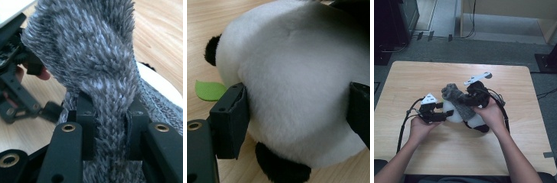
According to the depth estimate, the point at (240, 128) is 8.3 cm from the camera.
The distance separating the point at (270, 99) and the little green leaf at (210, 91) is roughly 10.5 cm.
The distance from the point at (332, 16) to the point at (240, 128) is 9.2 cm.
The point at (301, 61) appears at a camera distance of 10.2 cm.
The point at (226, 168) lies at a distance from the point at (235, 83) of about 7.6 cm.
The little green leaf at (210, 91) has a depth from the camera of 18.1 cm.
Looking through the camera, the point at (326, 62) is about 10.2 cm away.
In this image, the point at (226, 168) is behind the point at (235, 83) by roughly 2.5 cm.
